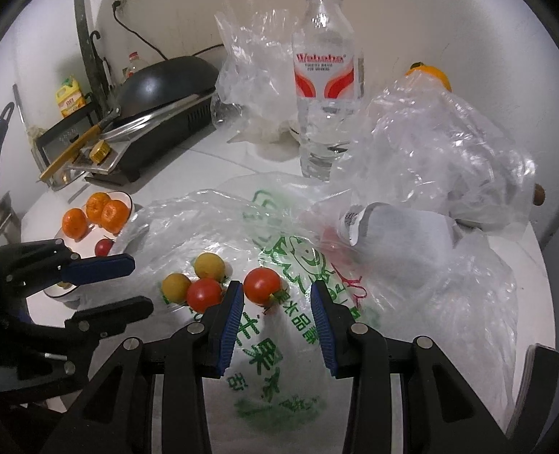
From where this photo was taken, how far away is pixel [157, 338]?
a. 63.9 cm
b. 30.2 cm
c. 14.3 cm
c. 14.3 cm

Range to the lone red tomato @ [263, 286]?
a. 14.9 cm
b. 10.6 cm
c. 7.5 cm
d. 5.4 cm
a. 14.9 cm

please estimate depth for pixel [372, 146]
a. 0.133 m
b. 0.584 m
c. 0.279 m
a. 0.133 m

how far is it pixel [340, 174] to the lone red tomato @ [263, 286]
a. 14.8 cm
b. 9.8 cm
b. 9.8 cm

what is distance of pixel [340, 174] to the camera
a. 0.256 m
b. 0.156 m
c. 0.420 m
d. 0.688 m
b. 0.156 m

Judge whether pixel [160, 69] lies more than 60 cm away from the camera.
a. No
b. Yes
a. No

